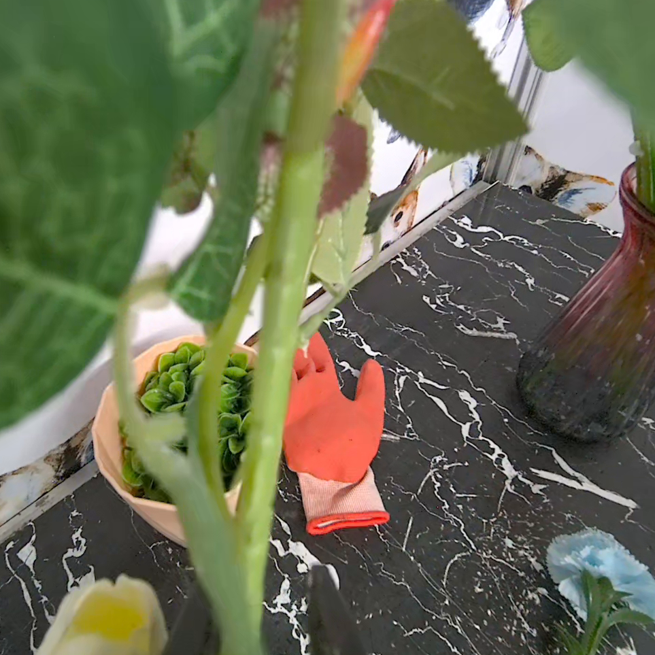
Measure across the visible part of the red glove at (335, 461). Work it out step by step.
Actual span ~ 15.6 cm
Endpoints: (332, 360), (337, 529)
Span in pixels = sqrt((337 - 332)**2 + (529 - 360)**2) = 169 px
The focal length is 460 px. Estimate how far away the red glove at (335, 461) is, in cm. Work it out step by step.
Distance from the camera = focal length * actual span / span in pixels = 460 * 15.6 / 169 = 42.5 cm
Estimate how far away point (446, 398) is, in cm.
45.6
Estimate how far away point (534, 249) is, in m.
0.585
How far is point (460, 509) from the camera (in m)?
0.386
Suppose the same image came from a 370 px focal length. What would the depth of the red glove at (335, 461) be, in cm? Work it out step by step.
Distance from the camera = focal length * actual span / span in pixels = 370 * 15.6 / 169 = 34.2 cm
